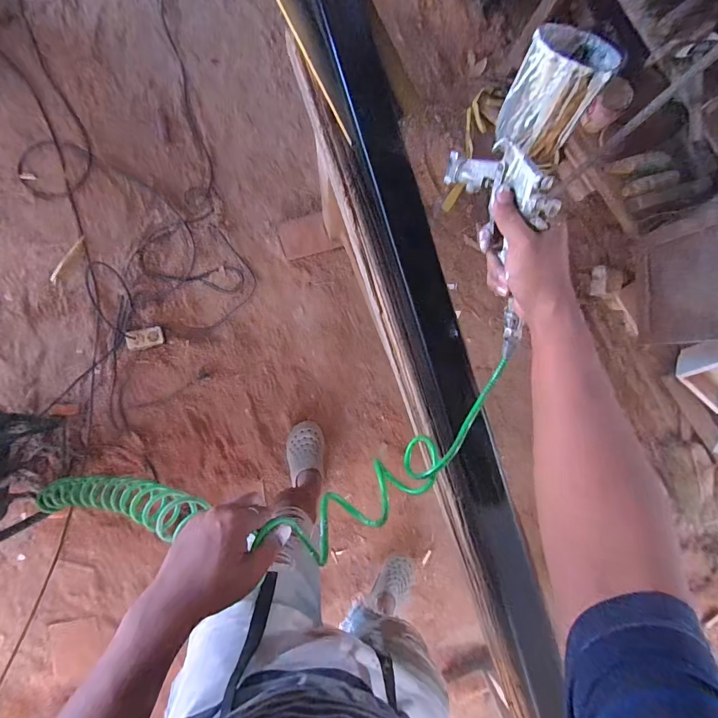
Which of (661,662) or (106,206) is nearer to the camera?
(661,662)

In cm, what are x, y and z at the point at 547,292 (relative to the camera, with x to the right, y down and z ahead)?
(18.1, -6.4, 35.7)

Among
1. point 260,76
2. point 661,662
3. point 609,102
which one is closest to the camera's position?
point 661,662

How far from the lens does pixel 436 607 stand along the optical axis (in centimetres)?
135.4

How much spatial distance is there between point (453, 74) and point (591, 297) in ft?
3.058

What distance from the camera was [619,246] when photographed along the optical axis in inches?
51.34

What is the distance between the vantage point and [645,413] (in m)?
1.416

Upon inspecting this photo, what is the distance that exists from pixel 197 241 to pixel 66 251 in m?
0.401

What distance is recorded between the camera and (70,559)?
3.912 ft

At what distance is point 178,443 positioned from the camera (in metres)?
1.229

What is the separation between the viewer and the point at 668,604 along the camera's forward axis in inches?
10.70

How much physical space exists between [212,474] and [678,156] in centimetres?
183.9

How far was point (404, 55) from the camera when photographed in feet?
4.275

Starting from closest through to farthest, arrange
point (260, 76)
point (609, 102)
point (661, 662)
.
1. point (661, 662)
2. point (609, 102)
3. point (260, 76)

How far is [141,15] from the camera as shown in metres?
1.207

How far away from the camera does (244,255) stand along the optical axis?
4.131ft

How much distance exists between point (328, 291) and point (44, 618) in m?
1.390

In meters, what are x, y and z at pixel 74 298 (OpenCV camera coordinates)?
(-0.913, -0.195, 1.187)

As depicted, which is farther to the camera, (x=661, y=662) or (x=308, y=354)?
(x=308, y=354)

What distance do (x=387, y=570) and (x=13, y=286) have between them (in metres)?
1.531

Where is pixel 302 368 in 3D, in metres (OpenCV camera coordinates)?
(-0.202, 0.032, 1.310)

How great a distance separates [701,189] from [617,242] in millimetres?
266
